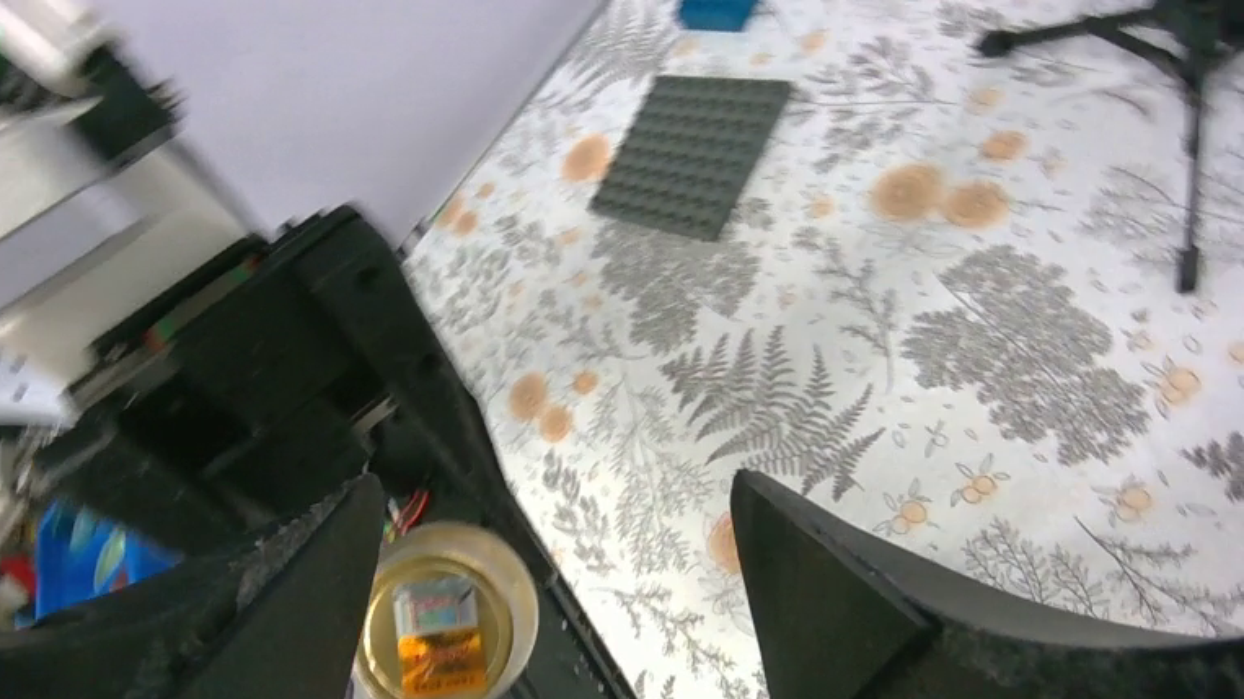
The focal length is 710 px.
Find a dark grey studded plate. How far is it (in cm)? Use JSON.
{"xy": [698, 134], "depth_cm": 54.0}
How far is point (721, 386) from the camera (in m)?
0.469
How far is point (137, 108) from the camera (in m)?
0.129
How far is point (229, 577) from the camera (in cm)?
8.8
